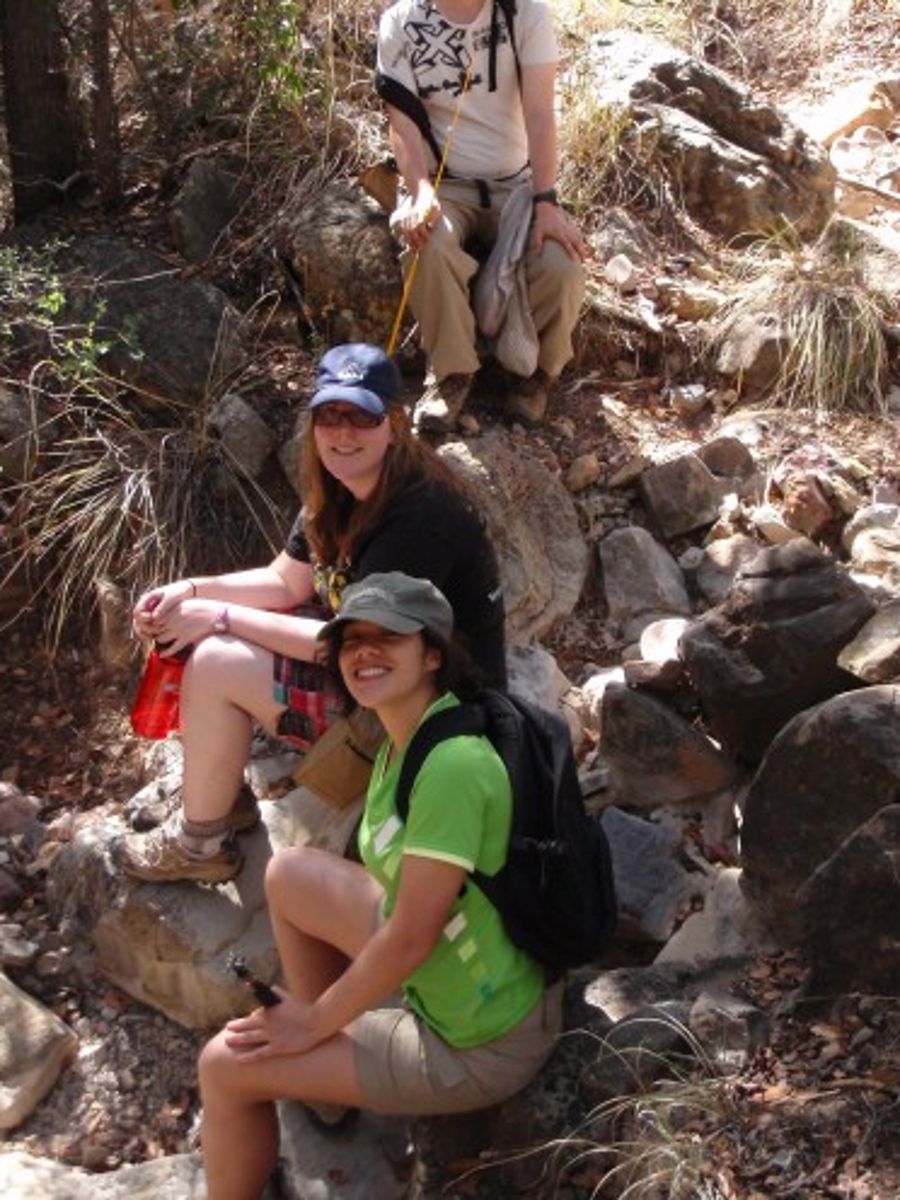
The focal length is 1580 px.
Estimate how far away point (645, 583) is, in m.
4.676
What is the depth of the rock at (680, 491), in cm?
483.2
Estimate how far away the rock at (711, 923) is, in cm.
349.4
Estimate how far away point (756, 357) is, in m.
5.258
